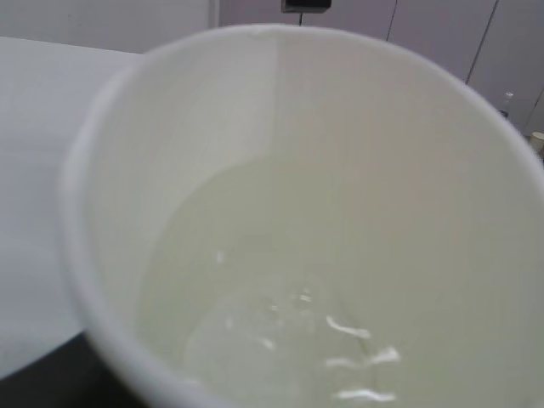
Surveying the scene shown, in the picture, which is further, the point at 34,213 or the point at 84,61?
the point at 84,61

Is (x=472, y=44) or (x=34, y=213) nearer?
(x=34, y=213)

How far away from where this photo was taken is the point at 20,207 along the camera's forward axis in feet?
0.835

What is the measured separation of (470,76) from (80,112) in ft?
3.568

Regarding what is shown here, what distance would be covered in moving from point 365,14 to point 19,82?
0.855 metres

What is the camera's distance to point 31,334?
0.188 m

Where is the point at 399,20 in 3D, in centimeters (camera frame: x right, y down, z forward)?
(31.7, -42.4, 105.4)

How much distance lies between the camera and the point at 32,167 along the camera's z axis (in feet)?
0.952

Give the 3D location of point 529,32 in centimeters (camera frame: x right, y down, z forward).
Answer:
(66.5, -40.6, 108.7)

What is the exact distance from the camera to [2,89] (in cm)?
38.1

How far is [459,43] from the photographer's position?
1100 millimetres

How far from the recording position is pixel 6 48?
18.18 inches

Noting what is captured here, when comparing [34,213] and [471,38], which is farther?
[471,38]

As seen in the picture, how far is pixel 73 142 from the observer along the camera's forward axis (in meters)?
0.321

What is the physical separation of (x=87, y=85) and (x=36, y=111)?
0.068 m

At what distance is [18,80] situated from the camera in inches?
15.79

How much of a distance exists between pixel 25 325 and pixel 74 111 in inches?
8.75
